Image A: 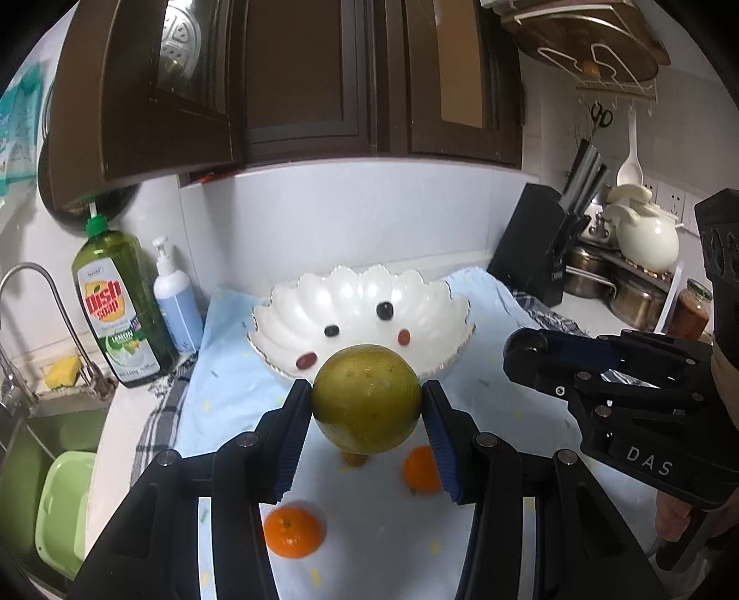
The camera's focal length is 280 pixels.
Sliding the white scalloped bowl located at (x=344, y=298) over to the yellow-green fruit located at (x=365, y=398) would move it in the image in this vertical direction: down.
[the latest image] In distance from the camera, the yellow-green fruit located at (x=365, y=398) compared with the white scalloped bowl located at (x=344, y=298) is closer.
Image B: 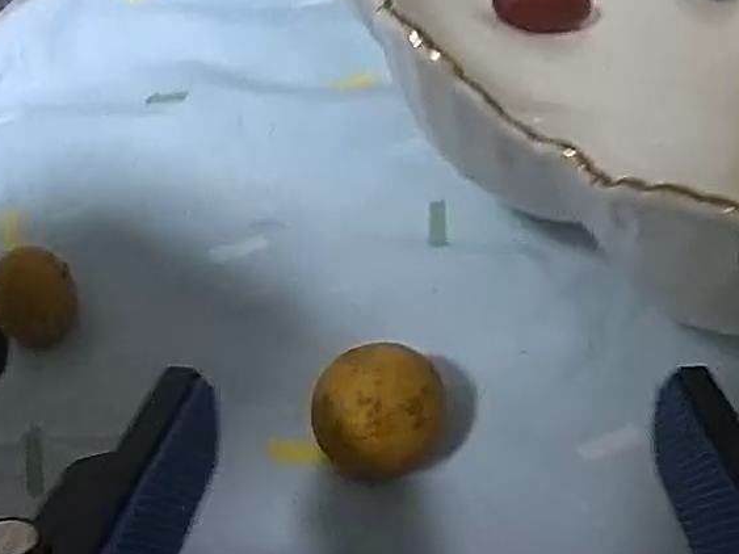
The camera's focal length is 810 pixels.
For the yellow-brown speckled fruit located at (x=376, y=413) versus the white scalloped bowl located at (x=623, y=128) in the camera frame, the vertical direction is down.
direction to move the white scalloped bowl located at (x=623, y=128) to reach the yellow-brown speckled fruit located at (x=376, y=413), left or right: left
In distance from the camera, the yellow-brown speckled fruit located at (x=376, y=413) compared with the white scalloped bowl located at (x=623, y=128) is closer.
